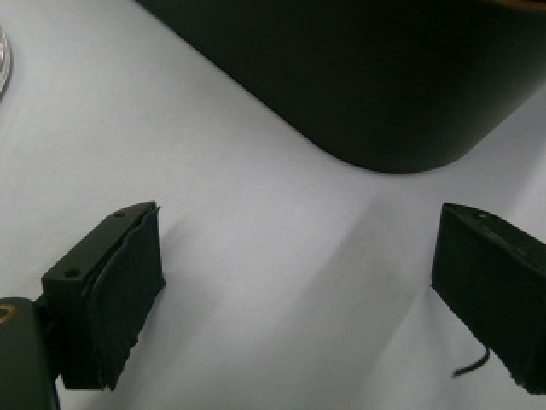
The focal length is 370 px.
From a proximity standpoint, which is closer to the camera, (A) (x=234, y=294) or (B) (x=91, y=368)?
(B) (x=91, y=368)

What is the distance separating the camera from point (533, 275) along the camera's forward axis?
0.07m

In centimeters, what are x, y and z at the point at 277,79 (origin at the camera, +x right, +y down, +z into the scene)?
(0.1, -4.0, 11.7)

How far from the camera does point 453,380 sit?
102 millimetres

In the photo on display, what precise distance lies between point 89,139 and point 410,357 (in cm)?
11.8

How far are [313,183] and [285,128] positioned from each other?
0.02 meters

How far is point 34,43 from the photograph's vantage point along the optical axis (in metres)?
0.13

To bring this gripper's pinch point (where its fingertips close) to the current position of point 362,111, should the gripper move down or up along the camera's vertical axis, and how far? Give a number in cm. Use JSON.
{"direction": "up", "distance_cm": 3.2}

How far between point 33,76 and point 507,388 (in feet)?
0.58

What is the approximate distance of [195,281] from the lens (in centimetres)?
10.4

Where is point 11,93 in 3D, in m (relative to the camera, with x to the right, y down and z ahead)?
(-0.089, -0.038, 0.121)

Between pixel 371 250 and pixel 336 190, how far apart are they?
0.072 ft

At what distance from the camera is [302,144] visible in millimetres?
127

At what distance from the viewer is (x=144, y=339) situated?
9.6 centimetres

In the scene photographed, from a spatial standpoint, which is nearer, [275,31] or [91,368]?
[91,368]

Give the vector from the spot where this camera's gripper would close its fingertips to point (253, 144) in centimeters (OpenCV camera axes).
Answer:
(-1.4, -2.7, 1.3)

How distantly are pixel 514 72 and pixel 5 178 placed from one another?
0.14 meters

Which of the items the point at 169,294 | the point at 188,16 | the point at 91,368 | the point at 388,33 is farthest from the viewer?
the point at 188,16

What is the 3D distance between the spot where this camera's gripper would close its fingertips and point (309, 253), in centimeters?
0.9

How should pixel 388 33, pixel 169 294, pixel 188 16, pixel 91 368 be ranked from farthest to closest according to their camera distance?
pixel 188 16
pixel 169 294
pixel 388 33
pixel 91 368

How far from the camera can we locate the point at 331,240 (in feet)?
0.38

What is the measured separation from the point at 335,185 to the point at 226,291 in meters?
0.05

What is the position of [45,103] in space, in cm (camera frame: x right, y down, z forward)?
(-7.7, -3.4, 12.1)

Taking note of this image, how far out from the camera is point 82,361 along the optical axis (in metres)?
0.06

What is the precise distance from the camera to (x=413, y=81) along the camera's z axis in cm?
8.8

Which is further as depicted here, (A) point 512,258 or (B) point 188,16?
(B) point 188,16

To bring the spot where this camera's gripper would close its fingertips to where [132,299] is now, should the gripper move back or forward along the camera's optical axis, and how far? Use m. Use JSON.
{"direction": "back", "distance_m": 0.039}
